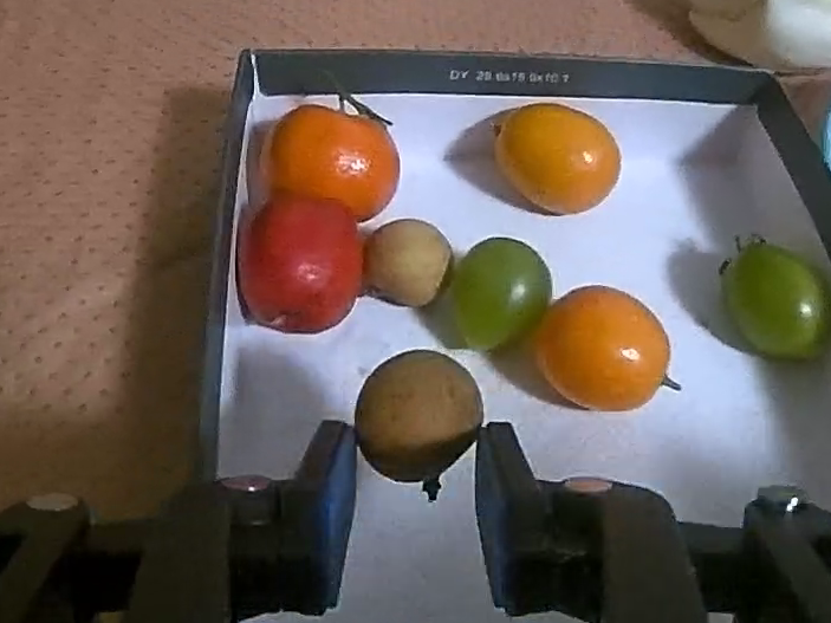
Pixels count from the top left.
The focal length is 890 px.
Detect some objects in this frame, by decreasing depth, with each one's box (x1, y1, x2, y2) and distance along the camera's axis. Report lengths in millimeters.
1. orange tomato: [495, 103, 621, 214], 251 mm
2. orange tomato: [265, 104, 400, 221], 232 mm
3. green tomato: [449, 238, 551, 351], 218 mm
4. small red fruit: [236, 195, 363, 333], 212 mm
5. orange tomato: [533, 285, 670, 411], 204 mm

